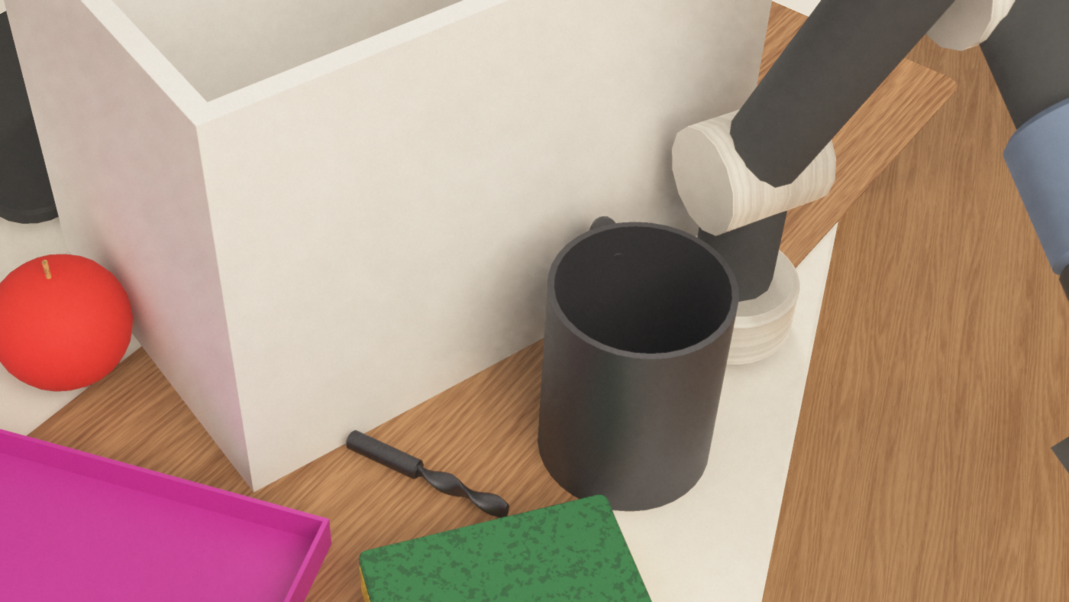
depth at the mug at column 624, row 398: 65.3 centimeters
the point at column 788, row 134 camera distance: 65.6 centimeters
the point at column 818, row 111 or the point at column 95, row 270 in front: The point at column 818, row 111
